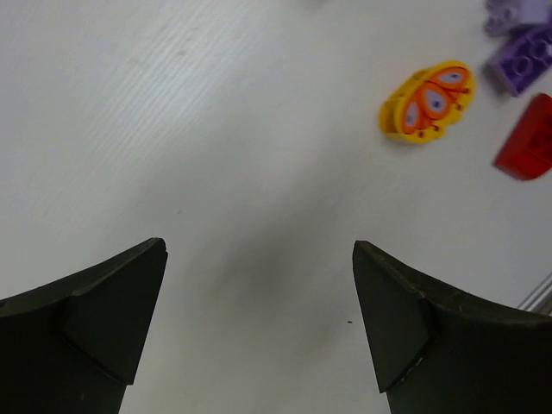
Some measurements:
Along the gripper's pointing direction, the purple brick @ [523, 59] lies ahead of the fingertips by 0.16 m.
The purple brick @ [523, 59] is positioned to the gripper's right.
